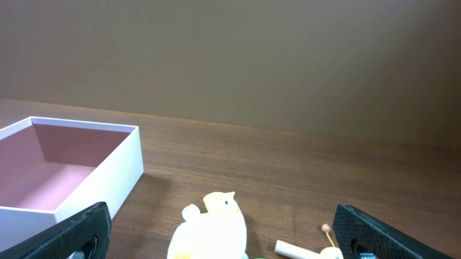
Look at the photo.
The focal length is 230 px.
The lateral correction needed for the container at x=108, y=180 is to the left.
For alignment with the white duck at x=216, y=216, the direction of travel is left.
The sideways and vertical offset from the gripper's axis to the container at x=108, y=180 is 155 millimeters to the left and 113 millimeters down.
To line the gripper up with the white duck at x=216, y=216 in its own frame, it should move 14 millimeters to the left and 132 millimeters down.
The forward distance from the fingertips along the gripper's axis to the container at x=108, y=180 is 171 millimeters.
